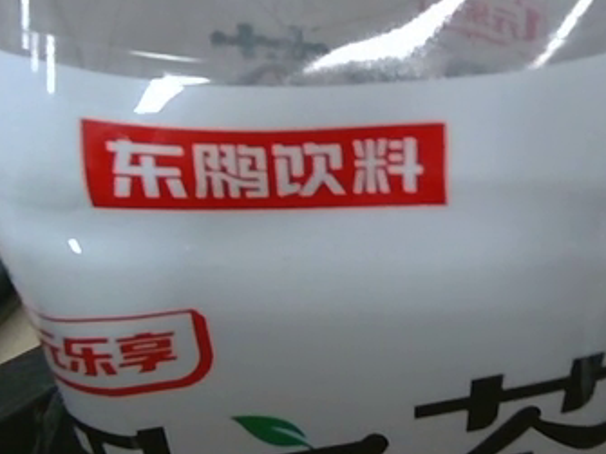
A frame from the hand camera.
lens-to-surface at <322, 351> distance: 6.0 centimeters
the surface at <351, 413> distance to camera: 6.4 centimeters
the surface at <29, 335> or the surface at <545, 400> nearer camera: the surface at <545, 400>
the surface at <284, 129> depth: 5.2 centimeters
depth to the surface at <151, 364>: 6.4 centimeters
